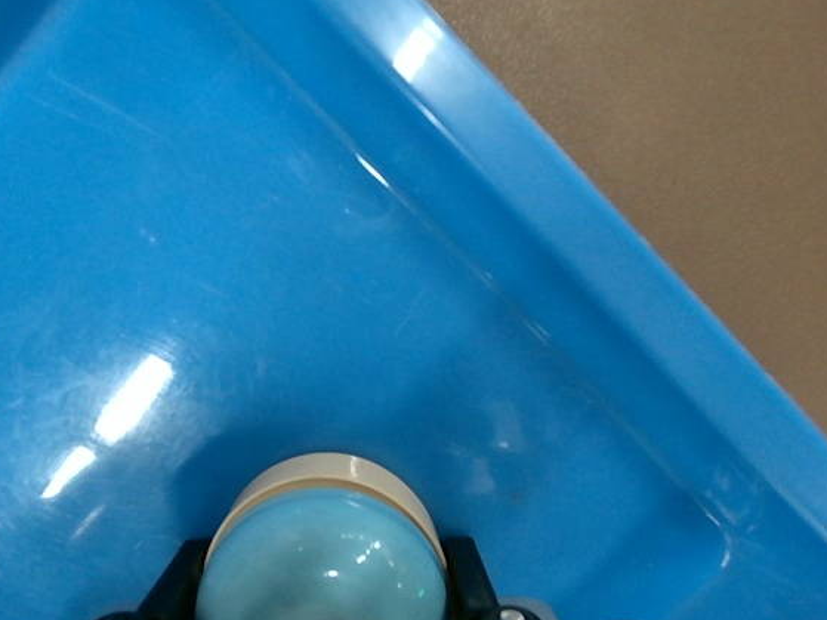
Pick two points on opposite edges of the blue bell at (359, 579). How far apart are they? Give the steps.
Real size ≈ 5.3 cm
Edges: (201, 579), (447, 579)
Size in pixels = 447 − 201 = 246 px
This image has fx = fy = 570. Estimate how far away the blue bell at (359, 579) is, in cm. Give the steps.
Distance = focal length × real size / size in pixels = 570 × 5.3 / 246 = 12.3 cm
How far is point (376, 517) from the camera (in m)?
0.119
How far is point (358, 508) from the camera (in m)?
0.119
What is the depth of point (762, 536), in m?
0.135
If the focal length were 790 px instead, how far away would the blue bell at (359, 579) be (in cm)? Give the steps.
Distance = focal length × real size / size in pixels = 790 × 5.3 / 246 = 17.0 cm
